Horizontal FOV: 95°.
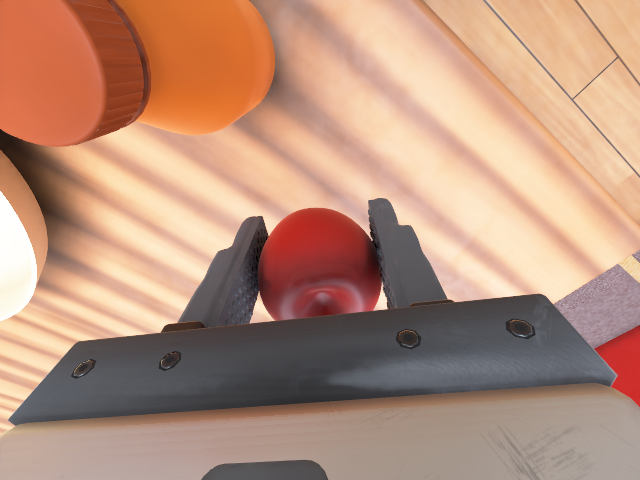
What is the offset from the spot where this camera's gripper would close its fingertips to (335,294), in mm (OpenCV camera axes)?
(7, 29, -38)

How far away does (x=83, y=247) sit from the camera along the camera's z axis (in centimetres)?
25.7

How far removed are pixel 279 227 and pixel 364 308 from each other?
0.156 feet

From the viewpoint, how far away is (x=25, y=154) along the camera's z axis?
0.213m

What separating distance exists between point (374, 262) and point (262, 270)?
44mm

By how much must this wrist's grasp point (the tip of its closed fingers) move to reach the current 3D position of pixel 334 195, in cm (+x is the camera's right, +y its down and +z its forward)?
(1.2, -2.6, 7.2)

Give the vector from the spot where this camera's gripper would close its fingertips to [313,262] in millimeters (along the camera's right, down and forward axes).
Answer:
(-1, 16, -48)

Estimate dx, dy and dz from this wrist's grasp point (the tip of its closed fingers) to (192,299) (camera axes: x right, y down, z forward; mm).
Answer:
(-42, 28, -52)

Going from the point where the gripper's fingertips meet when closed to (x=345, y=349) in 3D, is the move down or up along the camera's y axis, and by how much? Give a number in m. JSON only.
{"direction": "down", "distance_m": 0.030}

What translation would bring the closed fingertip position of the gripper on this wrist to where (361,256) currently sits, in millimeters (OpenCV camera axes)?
(17, 14, -44)

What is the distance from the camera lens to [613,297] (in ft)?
4.046

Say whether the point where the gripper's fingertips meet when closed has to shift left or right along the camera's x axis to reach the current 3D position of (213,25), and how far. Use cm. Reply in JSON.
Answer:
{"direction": "left", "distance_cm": 3.6}

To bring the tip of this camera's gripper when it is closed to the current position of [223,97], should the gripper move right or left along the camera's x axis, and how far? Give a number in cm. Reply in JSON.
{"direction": "left", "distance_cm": 3.7}

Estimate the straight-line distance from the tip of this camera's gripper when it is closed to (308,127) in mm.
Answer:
83

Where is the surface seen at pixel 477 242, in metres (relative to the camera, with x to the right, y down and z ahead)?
(0.131, 0.002, 0.245)

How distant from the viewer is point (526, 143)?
0.660ft

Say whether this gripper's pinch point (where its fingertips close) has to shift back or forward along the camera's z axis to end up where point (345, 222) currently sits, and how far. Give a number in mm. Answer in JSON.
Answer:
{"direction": "back", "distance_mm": 34}

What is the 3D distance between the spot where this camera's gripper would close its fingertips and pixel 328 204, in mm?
79

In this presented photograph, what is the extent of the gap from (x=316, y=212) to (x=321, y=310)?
0.040 metres

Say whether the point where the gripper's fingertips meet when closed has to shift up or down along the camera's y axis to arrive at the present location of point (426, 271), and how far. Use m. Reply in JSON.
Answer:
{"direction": "down", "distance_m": 0.018}
